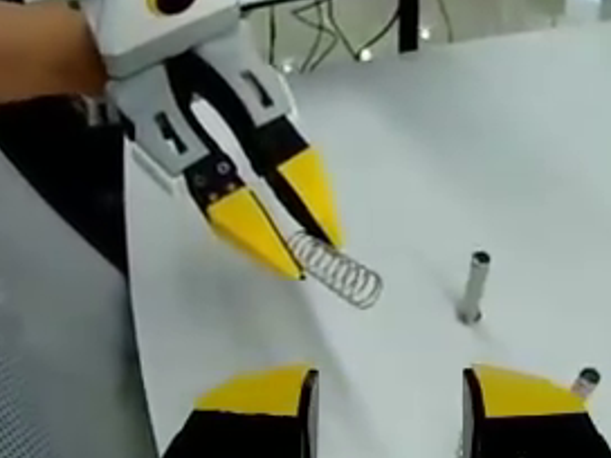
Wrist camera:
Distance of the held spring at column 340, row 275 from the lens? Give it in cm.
19.6
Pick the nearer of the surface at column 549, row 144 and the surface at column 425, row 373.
surface at column 425, row 373
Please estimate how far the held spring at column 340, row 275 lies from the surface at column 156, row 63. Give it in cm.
13.6
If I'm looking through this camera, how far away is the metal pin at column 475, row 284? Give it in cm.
27.3
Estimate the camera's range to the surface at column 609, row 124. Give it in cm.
46.0
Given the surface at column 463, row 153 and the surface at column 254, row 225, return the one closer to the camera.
surface at column 254, row 225
